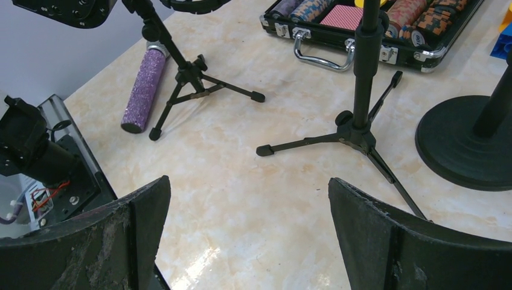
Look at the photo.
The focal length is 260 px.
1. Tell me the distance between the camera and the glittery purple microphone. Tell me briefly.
Depth: 471 mm.
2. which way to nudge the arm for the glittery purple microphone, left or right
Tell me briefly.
left
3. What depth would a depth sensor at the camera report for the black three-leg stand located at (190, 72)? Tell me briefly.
Roughly 399 mm from the viewpoint.
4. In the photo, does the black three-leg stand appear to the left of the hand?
yep
